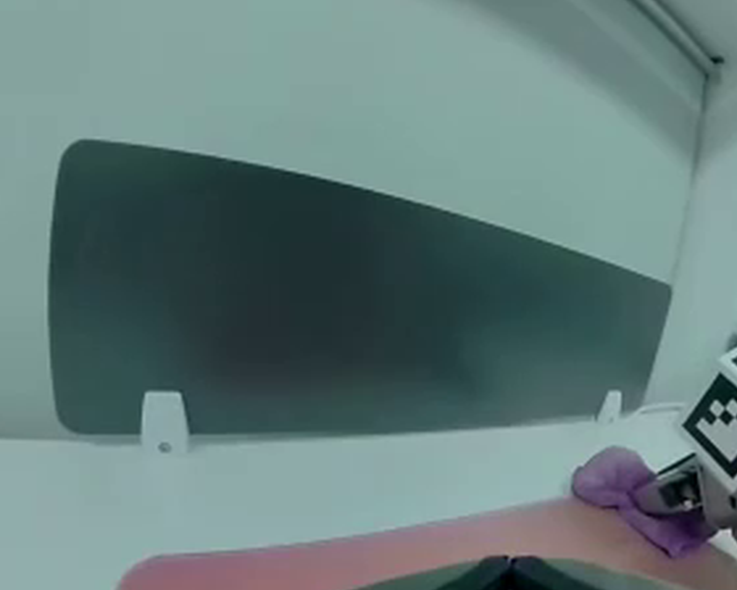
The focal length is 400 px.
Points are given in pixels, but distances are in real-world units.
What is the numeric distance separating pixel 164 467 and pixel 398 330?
24.5cm

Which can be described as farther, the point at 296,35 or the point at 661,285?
the point at 296,35

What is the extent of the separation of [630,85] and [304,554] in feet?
3.61

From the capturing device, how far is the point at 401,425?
41.9 centimetres

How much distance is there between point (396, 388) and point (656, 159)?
0.94 meters

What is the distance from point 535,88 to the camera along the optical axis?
716mm

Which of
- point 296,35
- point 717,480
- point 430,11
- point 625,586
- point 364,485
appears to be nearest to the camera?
point 625,586

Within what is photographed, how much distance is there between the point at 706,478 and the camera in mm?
173

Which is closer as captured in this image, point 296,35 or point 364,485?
point 364,485

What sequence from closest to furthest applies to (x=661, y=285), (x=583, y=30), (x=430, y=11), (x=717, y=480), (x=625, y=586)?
(x=625, y=586)
(x=717, y=480)
(x=661, y=285)
(x=430, y=11)
(x=583, y=30)

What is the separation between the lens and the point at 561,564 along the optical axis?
0.258 ft

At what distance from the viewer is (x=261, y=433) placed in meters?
0.37

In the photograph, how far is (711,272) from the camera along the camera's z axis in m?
0.81

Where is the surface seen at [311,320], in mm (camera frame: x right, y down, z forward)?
(-51, 22, 373)

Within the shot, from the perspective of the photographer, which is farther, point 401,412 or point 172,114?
point 172,114

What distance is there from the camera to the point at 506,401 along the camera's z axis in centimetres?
45.9

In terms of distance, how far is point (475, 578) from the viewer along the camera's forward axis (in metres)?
0.08

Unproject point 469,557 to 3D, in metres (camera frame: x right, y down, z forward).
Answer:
(0.061, 0.181, 0.232)

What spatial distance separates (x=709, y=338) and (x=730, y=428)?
36.09 inches

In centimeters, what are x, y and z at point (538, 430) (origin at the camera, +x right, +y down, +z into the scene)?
(21.9, 18.0, 47.1)

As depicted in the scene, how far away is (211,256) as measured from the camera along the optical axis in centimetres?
34.0

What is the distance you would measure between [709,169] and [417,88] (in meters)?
0.89

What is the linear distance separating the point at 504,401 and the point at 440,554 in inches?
10.20
